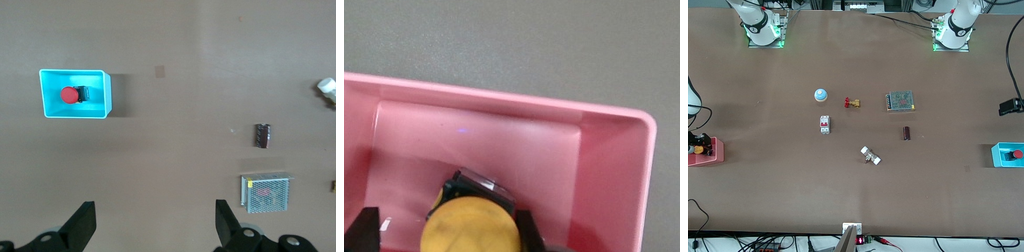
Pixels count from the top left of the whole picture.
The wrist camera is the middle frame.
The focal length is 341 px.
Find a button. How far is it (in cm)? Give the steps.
Pixel: (469, 245)
Edges: (420, 249), (520, 249)
Apparent size = 520 - 420 = 100 px
Physical size ~ 3.8 cm
Depth = focal length * physical size / apparent size = 341 * 3.8 / 100 = 13.0 cm
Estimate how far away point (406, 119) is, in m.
0.207
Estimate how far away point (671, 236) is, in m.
0.208
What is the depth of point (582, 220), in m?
0.192
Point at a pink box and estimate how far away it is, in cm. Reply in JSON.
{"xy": [478, 97], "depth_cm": 14.9}
